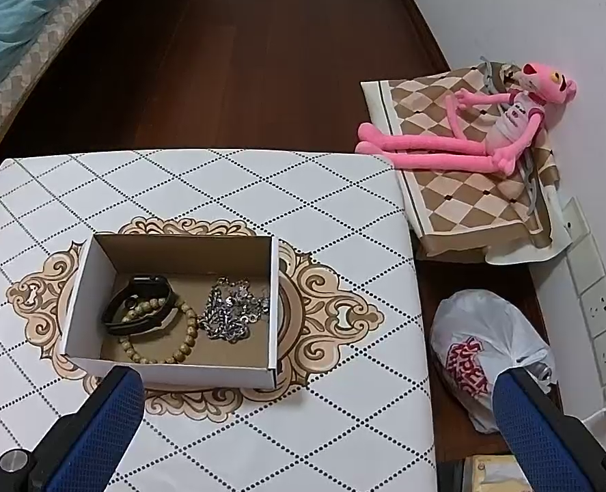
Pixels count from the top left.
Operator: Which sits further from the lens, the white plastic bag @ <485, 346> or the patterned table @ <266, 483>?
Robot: Probably the white plastic bag.
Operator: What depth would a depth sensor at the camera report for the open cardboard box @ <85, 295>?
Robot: It's roughly 34 cm from the lens.
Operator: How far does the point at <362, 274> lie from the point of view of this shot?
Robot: Its depth is about 43 cm.
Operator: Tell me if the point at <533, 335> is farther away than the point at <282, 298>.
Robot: Yes.
